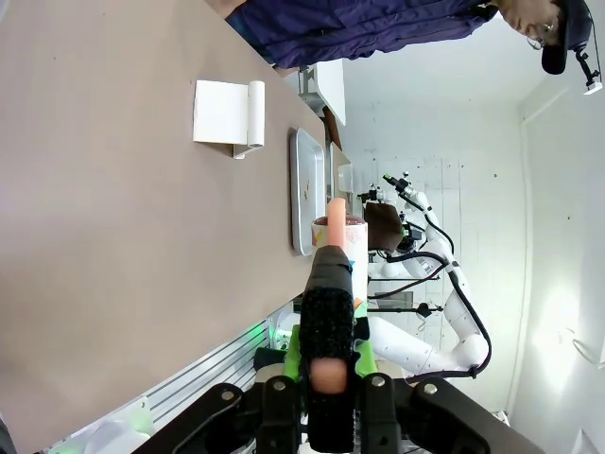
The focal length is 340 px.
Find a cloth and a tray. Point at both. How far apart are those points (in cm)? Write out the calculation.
Cloth: at (299, 32), depth ≈ 71.3 cm
Tray: at (307, 160), depth ≈ 107.6 cm
Gap in the image plane ≈ 24.1 cm
Depth gap = 107.6 − 71.3 = 36.3 cm
Distance = √(gap in the image plane² + depth gap²) = √(24.1² + 36.3²) = 43.6 cm
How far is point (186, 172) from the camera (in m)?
0.479
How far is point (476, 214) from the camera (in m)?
3.504
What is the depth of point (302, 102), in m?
1.035
